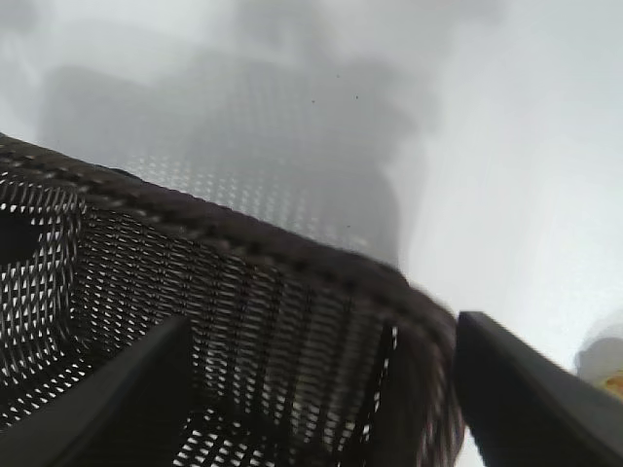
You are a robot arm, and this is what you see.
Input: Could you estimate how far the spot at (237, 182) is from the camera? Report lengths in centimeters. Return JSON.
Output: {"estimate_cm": 36.5}
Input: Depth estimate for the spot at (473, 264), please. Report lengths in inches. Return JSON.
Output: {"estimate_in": 12.7}
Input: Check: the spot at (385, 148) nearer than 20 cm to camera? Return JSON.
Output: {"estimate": false}
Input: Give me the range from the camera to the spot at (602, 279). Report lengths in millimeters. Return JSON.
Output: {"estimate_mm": 305}
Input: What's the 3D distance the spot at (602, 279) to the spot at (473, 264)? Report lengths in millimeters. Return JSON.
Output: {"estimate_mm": 74}
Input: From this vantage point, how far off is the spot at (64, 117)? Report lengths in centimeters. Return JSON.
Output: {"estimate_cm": 40.4}
